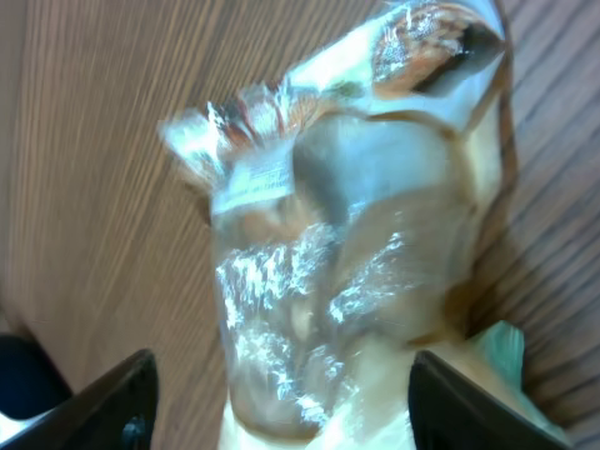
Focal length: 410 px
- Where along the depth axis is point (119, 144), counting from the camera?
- 264 mm
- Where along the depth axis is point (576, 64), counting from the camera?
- 134 mm
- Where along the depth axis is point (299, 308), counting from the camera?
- 166 mm
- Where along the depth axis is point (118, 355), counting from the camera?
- 341 mm
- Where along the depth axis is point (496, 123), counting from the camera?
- 151 mm
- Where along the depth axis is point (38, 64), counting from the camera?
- 288 mm
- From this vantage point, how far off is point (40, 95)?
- 297 mm
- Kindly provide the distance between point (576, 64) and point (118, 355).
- 361 mm
